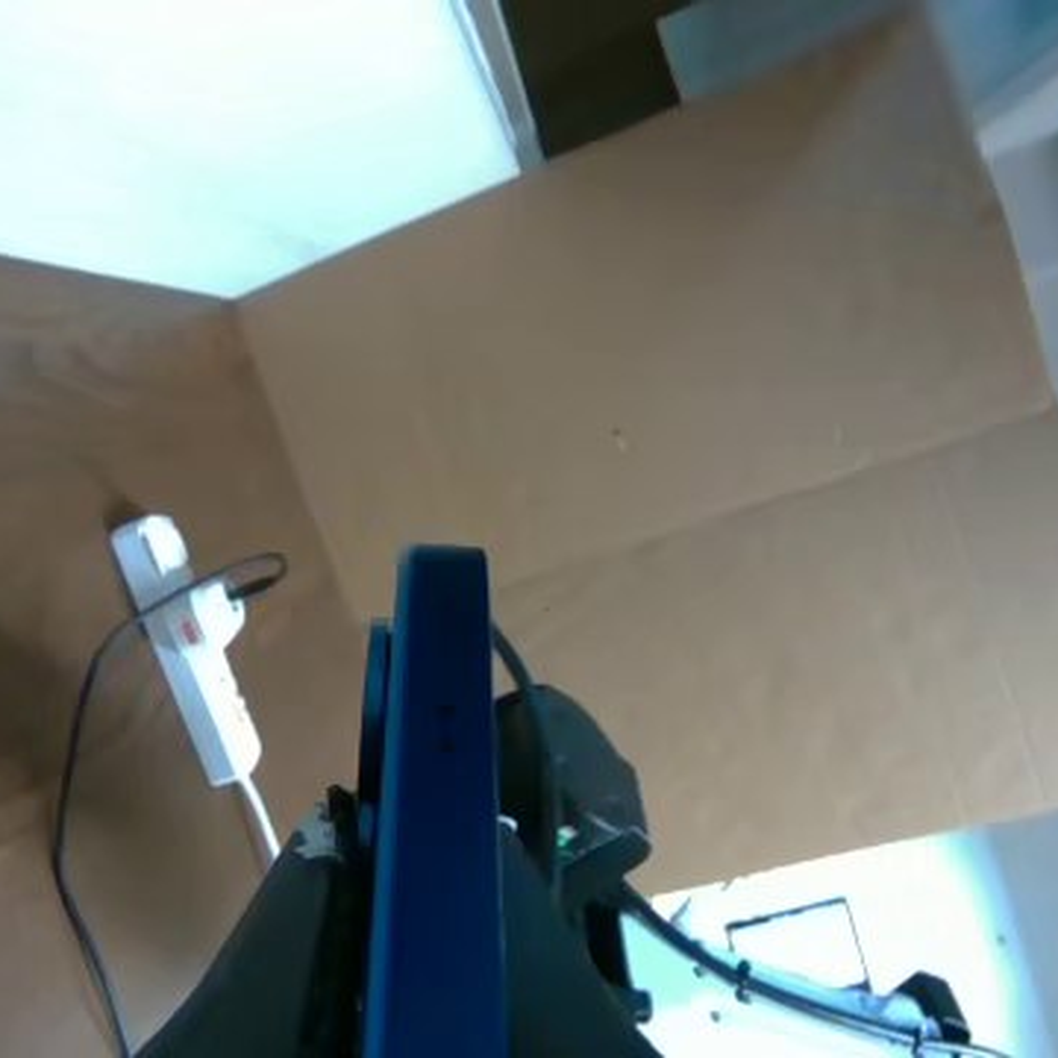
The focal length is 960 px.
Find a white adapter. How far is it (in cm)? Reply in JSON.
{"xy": [195, 621], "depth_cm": 66.9}
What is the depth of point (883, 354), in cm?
93.0
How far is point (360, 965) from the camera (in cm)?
7.3
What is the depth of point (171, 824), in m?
0.652
